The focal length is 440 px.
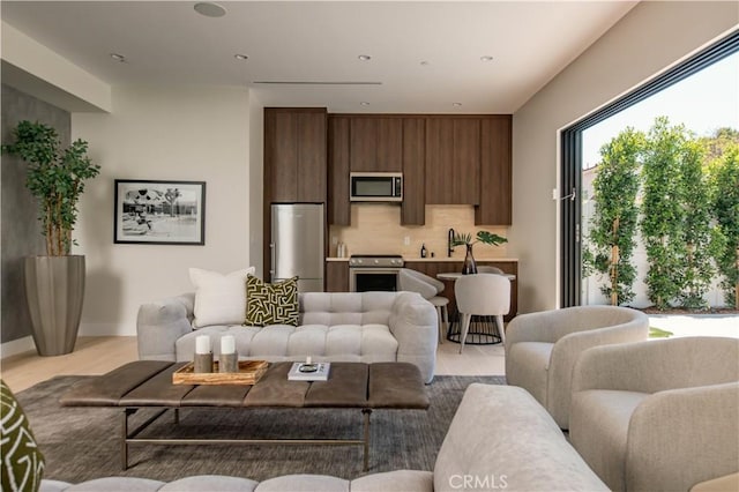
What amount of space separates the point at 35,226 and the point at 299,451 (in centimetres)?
408

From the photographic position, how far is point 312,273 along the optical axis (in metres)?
5.76

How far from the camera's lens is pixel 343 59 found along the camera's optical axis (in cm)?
420

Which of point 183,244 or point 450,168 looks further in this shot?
point 450,168

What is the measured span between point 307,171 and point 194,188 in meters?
1.44

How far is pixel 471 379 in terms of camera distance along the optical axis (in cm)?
352

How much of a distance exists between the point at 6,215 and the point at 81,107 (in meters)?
1.42

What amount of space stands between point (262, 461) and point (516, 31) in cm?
359

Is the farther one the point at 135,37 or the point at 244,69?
the point at 244,69

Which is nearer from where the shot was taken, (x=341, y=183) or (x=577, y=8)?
(x=577, y=8)

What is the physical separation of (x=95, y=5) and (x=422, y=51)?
2.60 metres

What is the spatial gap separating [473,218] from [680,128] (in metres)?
3.22

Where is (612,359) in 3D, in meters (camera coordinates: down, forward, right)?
(0.50, 1.95, 1.07)

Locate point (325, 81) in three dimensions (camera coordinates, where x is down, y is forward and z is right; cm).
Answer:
(-179, 480, -48)

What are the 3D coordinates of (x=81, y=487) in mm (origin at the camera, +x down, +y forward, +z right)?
(669, 1224, -796)

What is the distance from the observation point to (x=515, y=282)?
19.4 feet

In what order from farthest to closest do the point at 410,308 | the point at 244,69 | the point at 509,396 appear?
the point at 244,69, the point at 410,308, the point at 509,396

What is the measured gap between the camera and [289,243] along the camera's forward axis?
575 centimetres

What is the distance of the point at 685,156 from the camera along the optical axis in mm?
3484

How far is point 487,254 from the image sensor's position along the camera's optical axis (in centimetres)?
647

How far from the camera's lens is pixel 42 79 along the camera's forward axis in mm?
4023

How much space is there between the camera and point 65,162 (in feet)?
14.4

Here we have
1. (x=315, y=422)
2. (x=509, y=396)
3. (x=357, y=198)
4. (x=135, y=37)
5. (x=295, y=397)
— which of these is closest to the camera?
(x=509, y=396)
